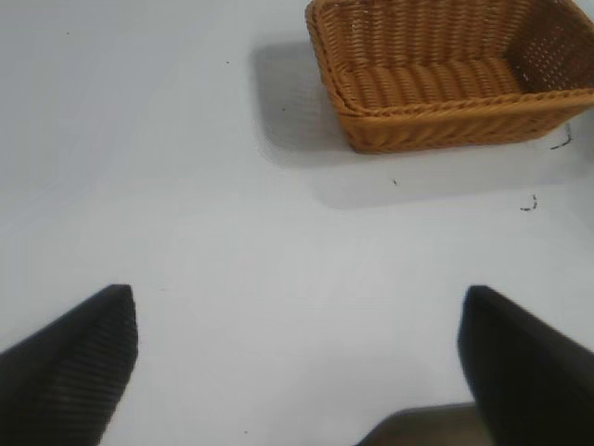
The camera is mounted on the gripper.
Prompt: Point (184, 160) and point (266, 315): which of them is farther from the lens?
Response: Point (184, 160)

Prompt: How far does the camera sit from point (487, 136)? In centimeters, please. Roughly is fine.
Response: Approximately 43 cm

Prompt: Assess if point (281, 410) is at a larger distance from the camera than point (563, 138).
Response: No

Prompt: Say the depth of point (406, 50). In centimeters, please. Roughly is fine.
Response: Approximately 50 cm

